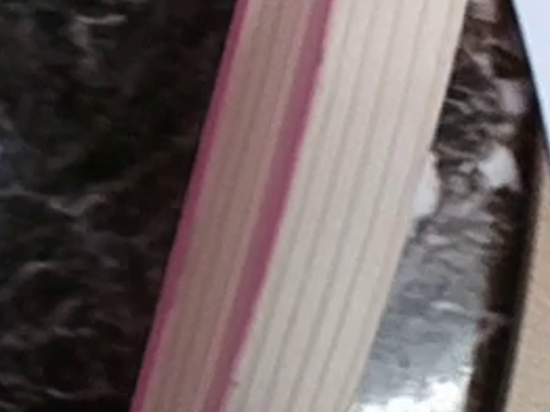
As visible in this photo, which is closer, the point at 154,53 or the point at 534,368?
the point at 154,53

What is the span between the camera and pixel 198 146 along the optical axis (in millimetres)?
86

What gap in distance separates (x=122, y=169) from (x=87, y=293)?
0.016m

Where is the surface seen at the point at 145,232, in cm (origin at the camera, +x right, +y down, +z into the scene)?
(-1.6, 0.3, 8.7)

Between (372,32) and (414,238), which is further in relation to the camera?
(414,238)

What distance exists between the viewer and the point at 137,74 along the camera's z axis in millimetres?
84

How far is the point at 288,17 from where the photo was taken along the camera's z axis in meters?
0.077

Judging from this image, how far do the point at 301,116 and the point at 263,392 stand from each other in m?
0.028

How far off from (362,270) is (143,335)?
0.032 m

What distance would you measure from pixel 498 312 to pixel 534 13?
4.2 centimetres

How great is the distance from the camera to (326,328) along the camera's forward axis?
0.237 ft

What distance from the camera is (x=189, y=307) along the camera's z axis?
0.083 metres

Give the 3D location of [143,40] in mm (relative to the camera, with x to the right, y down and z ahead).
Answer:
(-15, -20, 83)

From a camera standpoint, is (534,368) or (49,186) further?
(534,368)

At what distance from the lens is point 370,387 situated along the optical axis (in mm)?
98

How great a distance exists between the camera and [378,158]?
7.0 centimetres

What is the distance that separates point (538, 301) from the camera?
0.102 m

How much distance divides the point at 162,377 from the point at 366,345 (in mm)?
26

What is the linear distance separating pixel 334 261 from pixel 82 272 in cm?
3.3

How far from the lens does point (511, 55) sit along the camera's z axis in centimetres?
9.5

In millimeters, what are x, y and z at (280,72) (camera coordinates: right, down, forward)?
(1, -14, 77)
